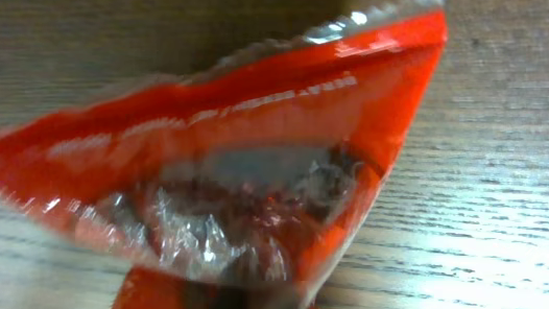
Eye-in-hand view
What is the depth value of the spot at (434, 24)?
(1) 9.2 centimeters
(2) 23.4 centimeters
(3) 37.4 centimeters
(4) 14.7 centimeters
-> (1)
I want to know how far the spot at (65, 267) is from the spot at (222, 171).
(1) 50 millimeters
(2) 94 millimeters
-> (2)
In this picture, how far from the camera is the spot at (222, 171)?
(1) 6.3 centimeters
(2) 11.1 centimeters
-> (2)
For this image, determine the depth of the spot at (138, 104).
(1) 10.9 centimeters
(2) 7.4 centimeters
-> (1)
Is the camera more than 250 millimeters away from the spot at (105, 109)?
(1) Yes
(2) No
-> (2)
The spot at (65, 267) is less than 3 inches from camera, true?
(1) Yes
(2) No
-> (2)
